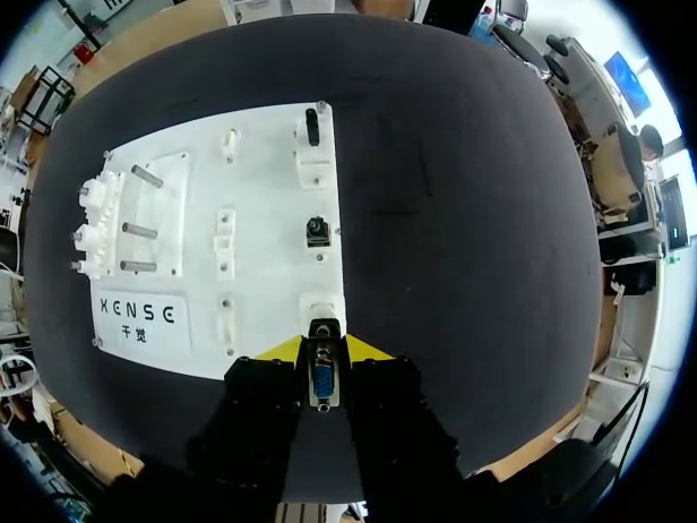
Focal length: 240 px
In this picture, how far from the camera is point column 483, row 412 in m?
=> approx. 0.201 meters
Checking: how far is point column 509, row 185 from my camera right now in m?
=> approx. 0.217 meters
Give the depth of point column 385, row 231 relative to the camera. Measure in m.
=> approx. 0.199 meters
